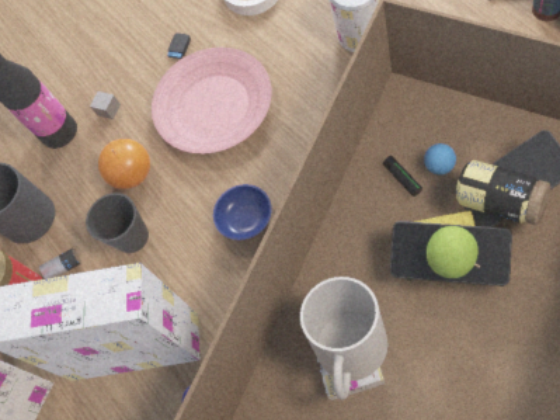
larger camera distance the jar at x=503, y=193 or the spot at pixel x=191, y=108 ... spot at pixel x=191, y=108
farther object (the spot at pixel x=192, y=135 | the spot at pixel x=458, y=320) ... spot at pixel x=192, y=135
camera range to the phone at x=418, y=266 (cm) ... 91.7
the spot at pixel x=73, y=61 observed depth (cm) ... 122.3
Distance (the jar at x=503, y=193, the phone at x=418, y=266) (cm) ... 13.7
